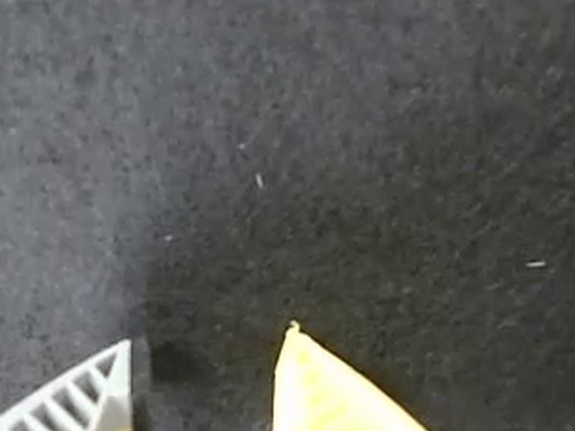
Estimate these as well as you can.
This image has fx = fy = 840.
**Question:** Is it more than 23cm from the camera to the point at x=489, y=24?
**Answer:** no

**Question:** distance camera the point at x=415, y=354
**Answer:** about 12.1cm

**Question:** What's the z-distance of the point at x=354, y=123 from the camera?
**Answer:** about 11.4cm

